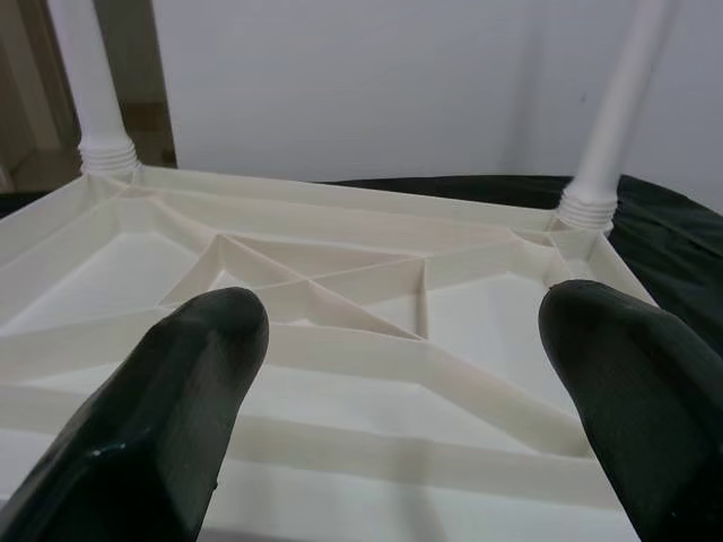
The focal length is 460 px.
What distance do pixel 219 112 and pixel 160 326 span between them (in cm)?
46.6

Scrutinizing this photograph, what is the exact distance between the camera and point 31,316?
30.0cm

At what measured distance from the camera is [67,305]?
1.034 ft

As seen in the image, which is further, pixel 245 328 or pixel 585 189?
pixel 585 189

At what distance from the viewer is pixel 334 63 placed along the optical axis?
49.6 centimetres

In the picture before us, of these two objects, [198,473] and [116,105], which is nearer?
[198,473]

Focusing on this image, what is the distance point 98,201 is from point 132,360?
1.278 feet

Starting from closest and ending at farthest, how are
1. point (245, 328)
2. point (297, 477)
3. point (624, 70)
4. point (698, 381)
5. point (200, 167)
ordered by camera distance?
point (698, 381), point (245, 328), point (297, 477), point (624, 70), point (200, 167)

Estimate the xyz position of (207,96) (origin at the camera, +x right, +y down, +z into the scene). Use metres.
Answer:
(-0.167, -0.183, 0.475)

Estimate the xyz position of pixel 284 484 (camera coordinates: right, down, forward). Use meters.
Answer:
(-0.039, 0.102, 0.216)

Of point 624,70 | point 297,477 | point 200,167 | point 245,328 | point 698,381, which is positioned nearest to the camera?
point 698,381

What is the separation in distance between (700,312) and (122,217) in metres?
0.489

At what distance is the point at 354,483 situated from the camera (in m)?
0.219

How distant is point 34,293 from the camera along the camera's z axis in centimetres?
31.8

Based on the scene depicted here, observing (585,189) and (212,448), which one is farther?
(585,189)

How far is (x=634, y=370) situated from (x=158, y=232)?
1.325ft

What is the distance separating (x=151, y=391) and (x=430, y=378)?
222 mm

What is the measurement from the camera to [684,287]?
0.392 m

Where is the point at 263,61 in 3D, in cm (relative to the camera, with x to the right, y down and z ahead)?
(-10.8, -21.9, 47.4)

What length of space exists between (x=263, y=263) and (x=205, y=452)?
11.09 inches

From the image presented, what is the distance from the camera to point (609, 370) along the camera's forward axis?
78 mm

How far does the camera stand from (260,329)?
3.76 inches

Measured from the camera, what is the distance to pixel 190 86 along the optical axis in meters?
0.465
